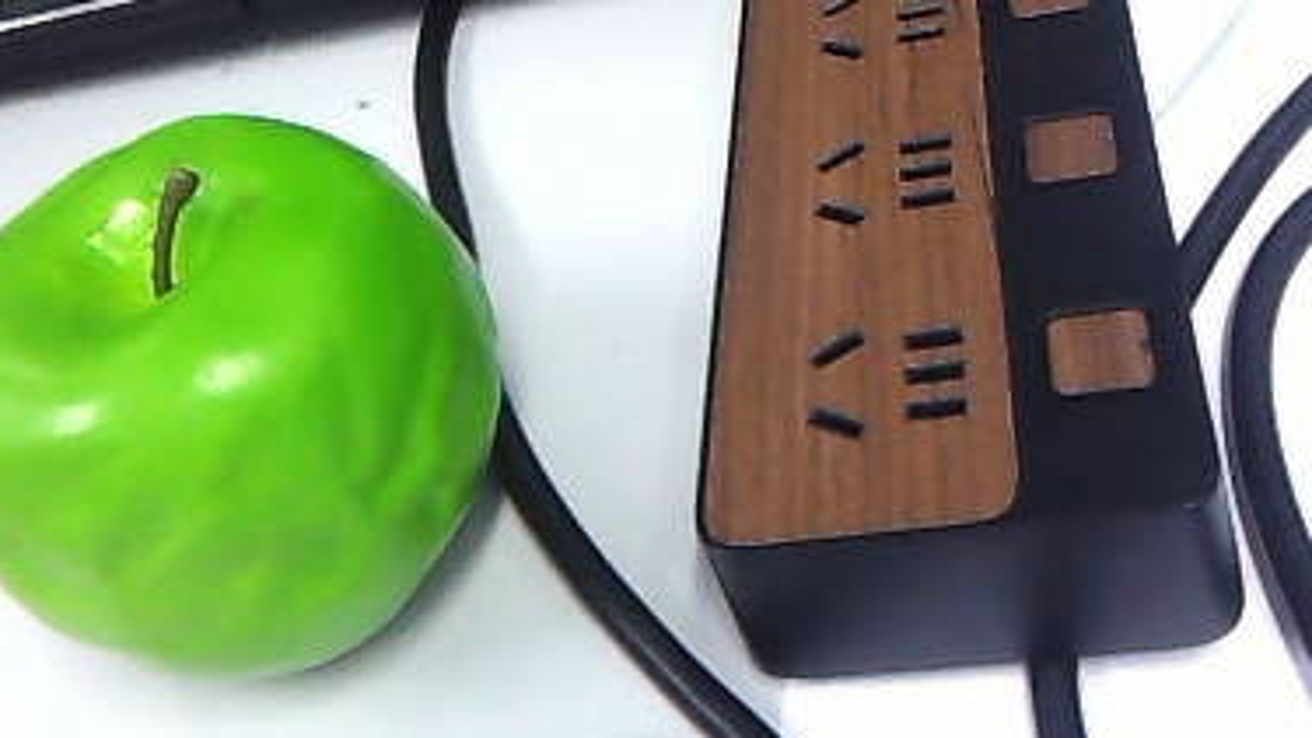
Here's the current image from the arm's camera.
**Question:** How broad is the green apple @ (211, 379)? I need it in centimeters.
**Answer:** 7.8 cm, roughly.

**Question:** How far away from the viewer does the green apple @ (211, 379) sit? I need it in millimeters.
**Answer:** Close to 206 mm.

